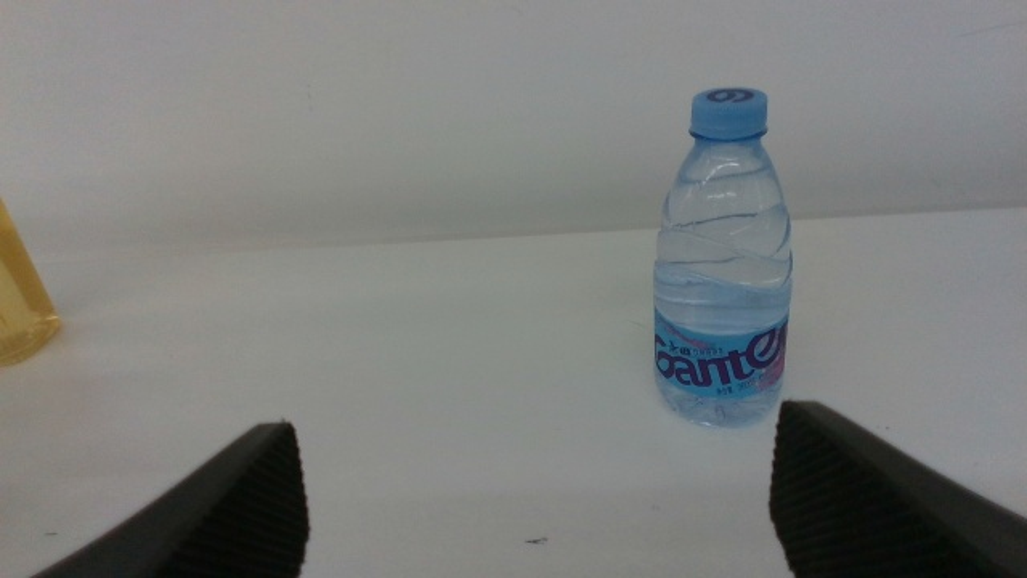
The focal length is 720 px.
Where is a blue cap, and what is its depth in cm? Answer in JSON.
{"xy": [729, 109], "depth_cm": 30.4}
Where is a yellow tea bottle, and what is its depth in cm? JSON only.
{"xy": [29, 323], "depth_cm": 51.0}
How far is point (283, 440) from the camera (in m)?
0.11
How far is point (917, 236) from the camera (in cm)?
55.0
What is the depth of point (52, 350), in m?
0.50
